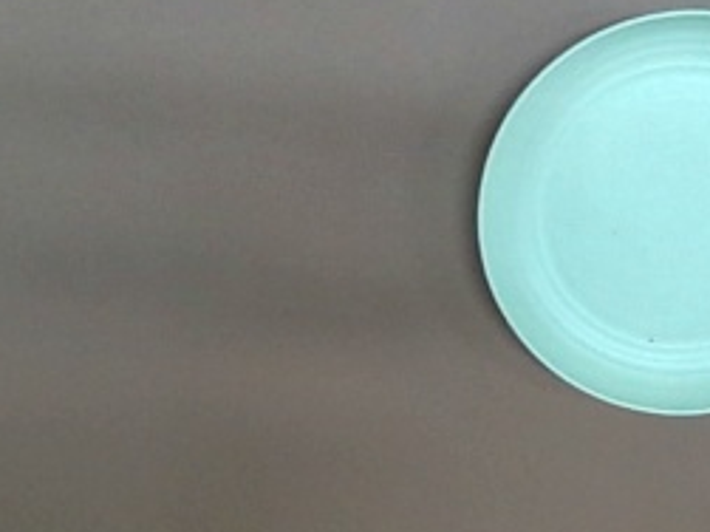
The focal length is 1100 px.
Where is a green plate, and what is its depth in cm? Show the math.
Location: (688, 193)
Endpoints: (688, 12), (688, 414)
Apparent span = 414 - 12 = 402 px
Actual span ≈ 22.6 cm
Distance from the camera = focal length * actual span / apparent span = 1100 * 22.6 / 402 = 61.8 cm
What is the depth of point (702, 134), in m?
0.60
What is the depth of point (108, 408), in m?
0.70
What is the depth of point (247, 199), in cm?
64.7
